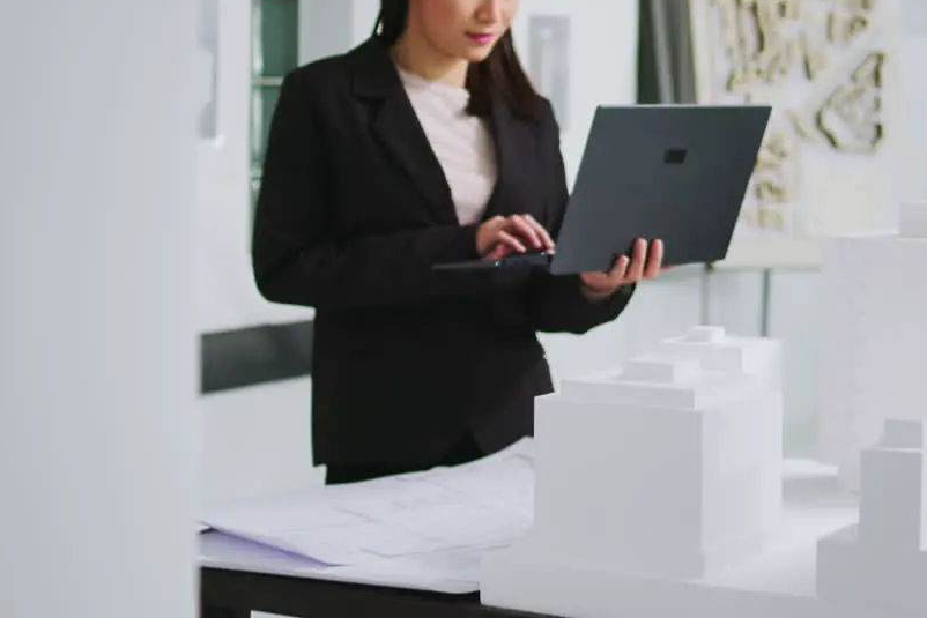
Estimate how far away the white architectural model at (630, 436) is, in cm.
156.8
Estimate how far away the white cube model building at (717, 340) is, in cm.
175.9
